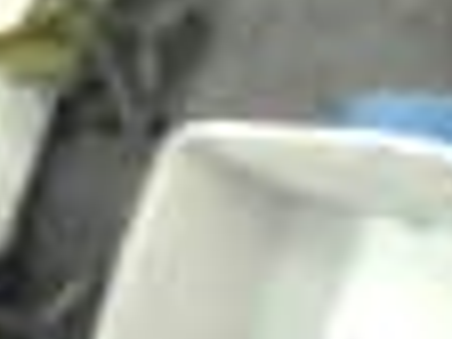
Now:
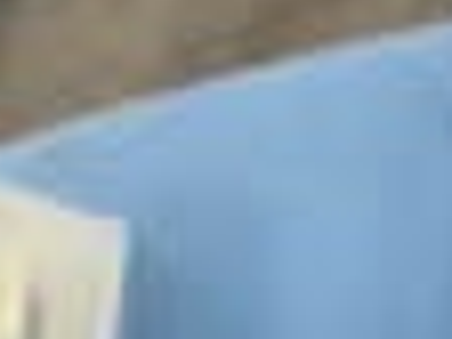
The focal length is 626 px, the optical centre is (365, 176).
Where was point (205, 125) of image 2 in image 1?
out of view
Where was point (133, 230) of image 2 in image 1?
out of view
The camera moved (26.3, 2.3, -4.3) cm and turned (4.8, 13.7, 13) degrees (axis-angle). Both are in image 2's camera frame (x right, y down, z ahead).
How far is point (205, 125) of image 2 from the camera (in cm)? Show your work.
Match in image 1: out of view, so can't triangulate
Depth ≈ 45.4 cm
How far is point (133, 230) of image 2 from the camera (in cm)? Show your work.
Match in image 1: out of view, so can't triangulate
Depth ≈ 46.2 cm
